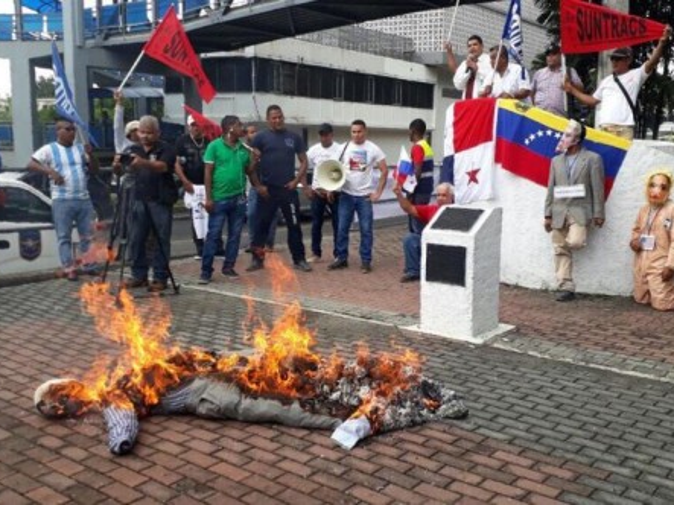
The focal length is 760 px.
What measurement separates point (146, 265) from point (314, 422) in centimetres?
465

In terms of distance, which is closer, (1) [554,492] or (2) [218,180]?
(1) [554,492]

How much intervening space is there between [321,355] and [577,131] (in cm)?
402

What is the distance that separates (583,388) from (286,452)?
2.37m

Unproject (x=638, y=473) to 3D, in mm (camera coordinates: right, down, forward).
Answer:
(1612, 1185, 4020)

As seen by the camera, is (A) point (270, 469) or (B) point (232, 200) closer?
(A) point (270, 469)

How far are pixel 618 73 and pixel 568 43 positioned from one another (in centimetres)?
70

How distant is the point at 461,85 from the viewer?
33.4 feet

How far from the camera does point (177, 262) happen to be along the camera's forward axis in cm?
1106

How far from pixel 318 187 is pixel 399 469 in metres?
6.66

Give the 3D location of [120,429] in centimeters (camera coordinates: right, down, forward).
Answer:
(-120, 99, 429)

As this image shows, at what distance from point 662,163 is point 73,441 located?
6.71 meters

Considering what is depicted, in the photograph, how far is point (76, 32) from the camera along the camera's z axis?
21344 millimetres

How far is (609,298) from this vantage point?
8522 mm

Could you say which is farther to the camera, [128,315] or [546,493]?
[128,315]

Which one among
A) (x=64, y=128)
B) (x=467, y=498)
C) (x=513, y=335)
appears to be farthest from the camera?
(x=64, y=128)

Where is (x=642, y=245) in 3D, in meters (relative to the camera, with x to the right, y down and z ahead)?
(3.30, -0.07, 8.09)

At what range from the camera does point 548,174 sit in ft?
28.7

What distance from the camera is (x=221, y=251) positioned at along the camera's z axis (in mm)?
11050

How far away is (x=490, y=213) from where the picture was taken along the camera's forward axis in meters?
6.95

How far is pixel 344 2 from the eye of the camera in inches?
663

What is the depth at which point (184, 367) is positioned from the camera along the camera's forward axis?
4.98 meters

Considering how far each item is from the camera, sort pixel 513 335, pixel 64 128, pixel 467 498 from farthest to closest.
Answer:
pixel 64 128 > pixel 513 335 > pixel 467 498
